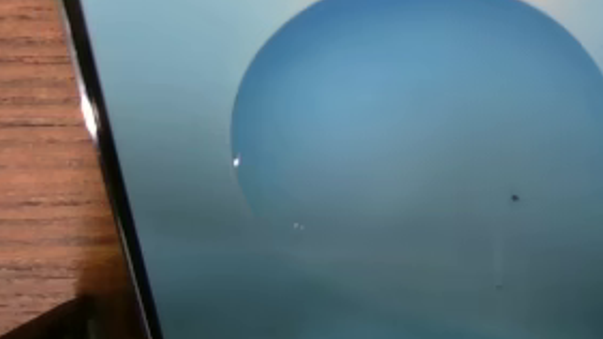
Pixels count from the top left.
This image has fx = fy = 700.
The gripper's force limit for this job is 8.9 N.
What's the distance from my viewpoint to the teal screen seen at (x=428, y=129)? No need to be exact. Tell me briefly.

Estimated at 72 millimeters.

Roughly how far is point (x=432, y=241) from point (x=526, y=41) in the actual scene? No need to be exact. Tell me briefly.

Best guess: 27 millimeters.

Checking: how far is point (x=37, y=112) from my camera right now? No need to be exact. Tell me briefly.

Around 89 millimeters.

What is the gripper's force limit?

The gripper's force limit is 8.9 N.

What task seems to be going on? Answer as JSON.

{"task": "inspecting or handling a device with a glossy screen"}

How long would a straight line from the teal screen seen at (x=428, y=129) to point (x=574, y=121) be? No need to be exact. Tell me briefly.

~15 millimeters

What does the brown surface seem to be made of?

Wood or wood-look laminate

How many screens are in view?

One screen

